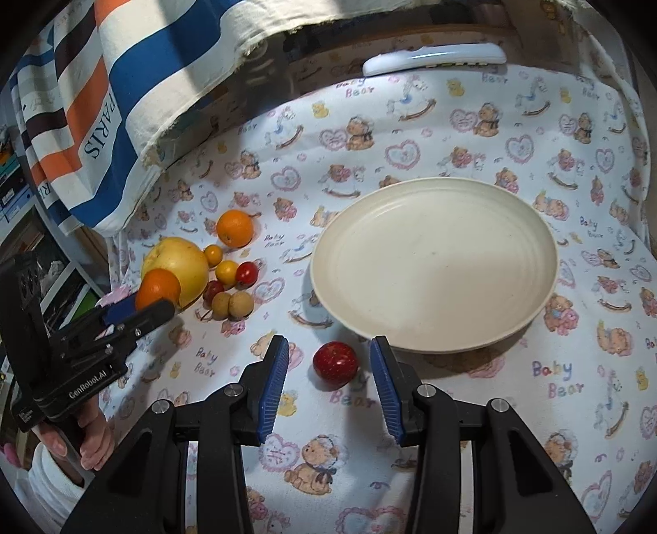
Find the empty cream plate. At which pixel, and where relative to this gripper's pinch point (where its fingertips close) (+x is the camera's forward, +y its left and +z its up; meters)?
(435, 263), offset (0.053, -0.082, 0.047)

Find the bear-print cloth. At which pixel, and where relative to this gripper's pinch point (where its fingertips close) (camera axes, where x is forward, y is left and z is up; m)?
[451,123], offset (0.058, -0.116, 0.184)

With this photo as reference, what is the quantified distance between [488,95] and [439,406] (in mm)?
253

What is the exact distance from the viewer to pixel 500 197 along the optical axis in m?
0.187

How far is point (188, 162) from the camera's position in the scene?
0.938 ft

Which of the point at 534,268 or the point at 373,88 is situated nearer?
the point at 534,268

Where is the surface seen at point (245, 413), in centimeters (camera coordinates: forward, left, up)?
(6.8, 2.6, -4.3)

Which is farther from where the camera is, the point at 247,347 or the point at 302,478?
the point at 247,347

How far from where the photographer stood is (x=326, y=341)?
0.574 feet

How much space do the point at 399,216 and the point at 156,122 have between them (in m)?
0.258

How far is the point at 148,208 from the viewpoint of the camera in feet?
1.166

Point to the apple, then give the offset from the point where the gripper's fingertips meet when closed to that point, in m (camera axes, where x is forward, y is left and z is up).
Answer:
[181,263], offset (0.108, 0.159, 0.051)

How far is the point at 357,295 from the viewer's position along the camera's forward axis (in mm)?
184

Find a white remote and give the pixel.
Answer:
[435, 57]

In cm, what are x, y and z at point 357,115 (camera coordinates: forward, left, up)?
(20.4, -2.7, 15.4)

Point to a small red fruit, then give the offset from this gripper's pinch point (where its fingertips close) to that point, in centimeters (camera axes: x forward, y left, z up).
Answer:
(335, 364), offset (0.9, -0.3, -1.3)

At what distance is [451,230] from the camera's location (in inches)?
7.86

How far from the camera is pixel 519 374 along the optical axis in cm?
10.6

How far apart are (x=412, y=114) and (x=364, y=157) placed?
7.0 cm

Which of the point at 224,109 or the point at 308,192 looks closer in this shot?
the point at 308,192

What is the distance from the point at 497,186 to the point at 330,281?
0.595 feet

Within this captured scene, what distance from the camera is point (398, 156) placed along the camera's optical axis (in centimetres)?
23.0
